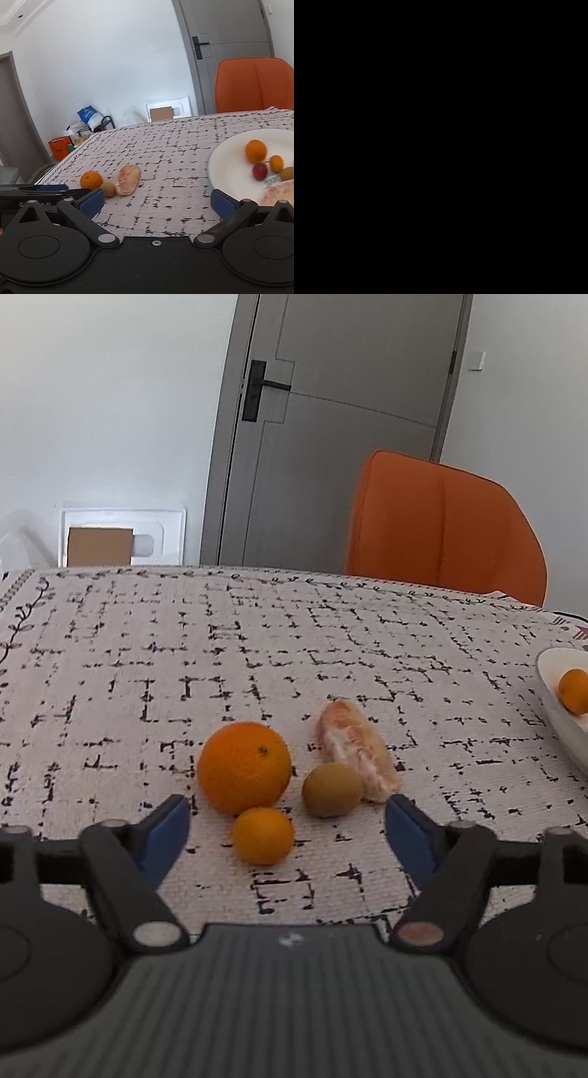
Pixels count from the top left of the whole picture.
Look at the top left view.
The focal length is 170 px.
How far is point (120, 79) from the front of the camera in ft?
5.733

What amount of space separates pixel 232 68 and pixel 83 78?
177.5cm

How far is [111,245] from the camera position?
52mm

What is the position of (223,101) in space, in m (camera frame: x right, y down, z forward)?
(0.296, -0.181, 0.596)

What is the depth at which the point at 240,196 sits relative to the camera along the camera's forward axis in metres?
0.185

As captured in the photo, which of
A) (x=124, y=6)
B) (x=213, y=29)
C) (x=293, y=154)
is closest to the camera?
(x=293, y=154)

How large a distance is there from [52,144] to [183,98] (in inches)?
80.64

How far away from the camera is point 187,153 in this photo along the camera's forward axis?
31.5 centimetres

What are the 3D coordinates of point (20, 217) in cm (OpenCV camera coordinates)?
(-6.5, 3.5, 6.2)

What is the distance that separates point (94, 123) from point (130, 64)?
0.770 m

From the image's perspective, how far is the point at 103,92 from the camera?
6.180 ft

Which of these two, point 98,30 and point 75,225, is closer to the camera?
point 75,225

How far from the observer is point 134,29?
1.424 m

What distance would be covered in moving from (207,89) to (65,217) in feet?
5.513

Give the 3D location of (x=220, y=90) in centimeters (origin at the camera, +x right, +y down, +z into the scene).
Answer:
(28.7, -22.4, 59.7)

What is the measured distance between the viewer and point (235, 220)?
0.064 m

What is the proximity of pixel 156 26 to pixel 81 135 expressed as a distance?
155.3 centimetres

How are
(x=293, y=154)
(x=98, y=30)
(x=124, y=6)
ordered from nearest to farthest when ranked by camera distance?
1. (x=293, y=154)
2. (x=124, y=6)
3. (x=98, y=30)

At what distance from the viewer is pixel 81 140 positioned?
2.080 metres

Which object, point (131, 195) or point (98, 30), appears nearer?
point (131, 195)

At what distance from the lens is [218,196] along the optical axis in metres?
0.104

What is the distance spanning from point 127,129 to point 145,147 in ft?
0.604

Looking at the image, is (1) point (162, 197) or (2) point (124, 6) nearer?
(1) point (162, 197)
